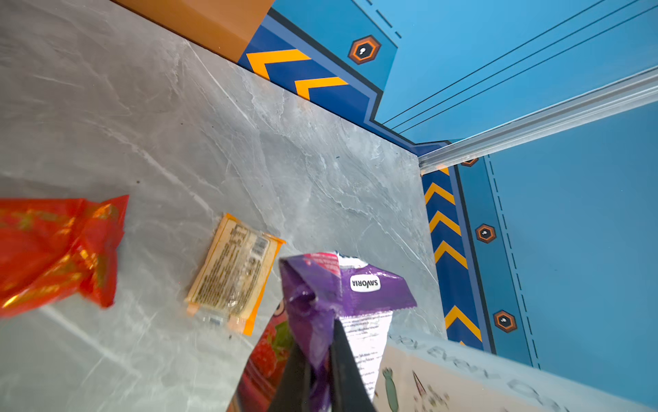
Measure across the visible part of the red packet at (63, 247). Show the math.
Real size ≈ 6.7 cm
Edge pixels: (63, 199), (65, 298)
Size in pixels = √((65 - 63)² + (298 - 199)²) = 99 px
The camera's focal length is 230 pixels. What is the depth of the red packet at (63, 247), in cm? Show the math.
Distance from the camera = focal length × real size / size in pixels = 230 × 6.7 / 99 = 15.6 cm
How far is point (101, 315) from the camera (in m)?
0.18
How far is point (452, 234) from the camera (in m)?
0.66
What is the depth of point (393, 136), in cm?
58.0
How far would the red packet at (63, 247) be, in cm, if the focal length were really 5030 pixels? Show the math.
Distance from the camera = focal length × real size / size in pixels = 5030 × 6.7 / 99 = 340.4 cm
